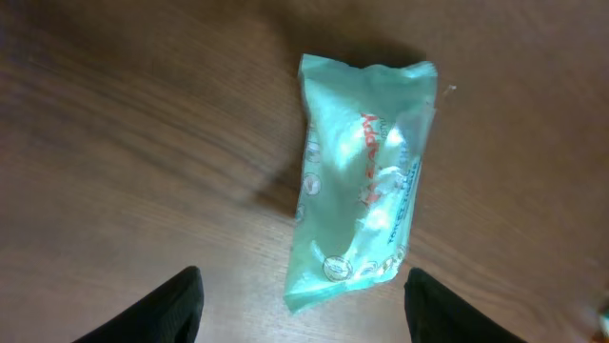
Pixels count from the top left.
Edge to edge, how wide is the mint wipes pack at 368,104 in metres? Answer in JSON.
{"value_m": 0.053}
Tell me the distance from the viewpoint to the mint wipes pack at 368,104. (Unit: metres) Answer in JSON.
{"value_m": 0.132}
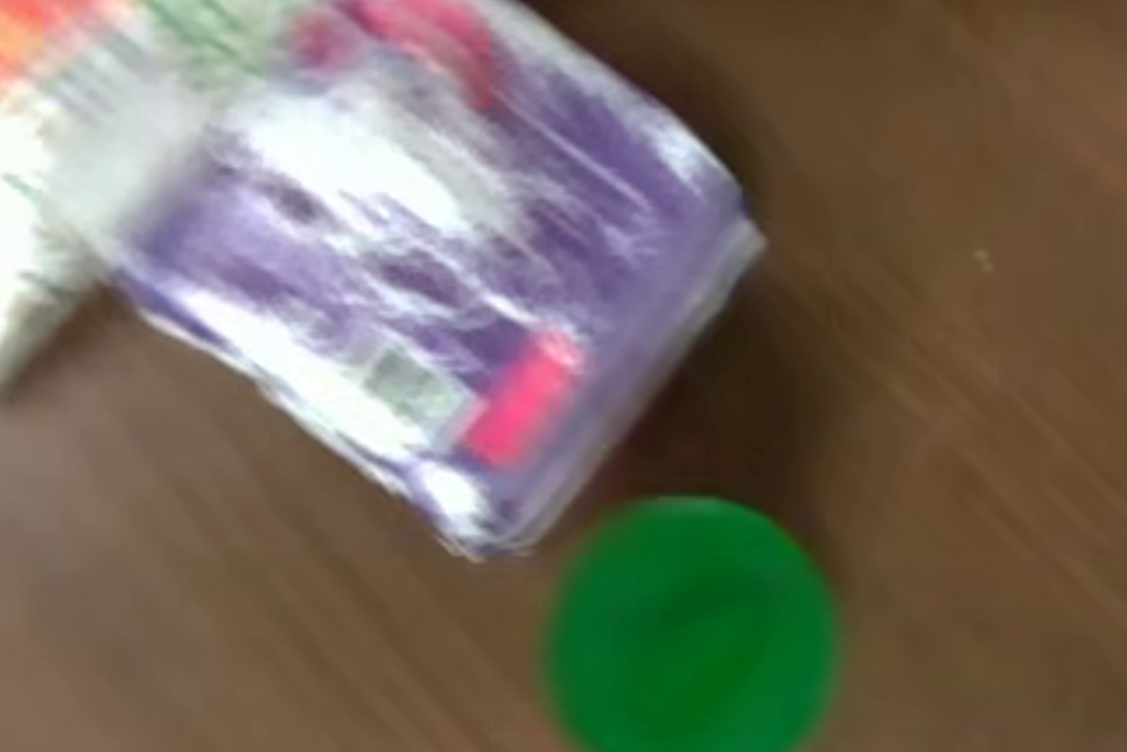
Edge to edge, how wide is the purple pack at 446,239 in metres? Answer in JSON.
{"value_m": 0.130}
Tell me the distance from the viewpoint to the purple pack at 446,239. (Unit: metres) Answer in JSON.
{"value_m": 0.286}
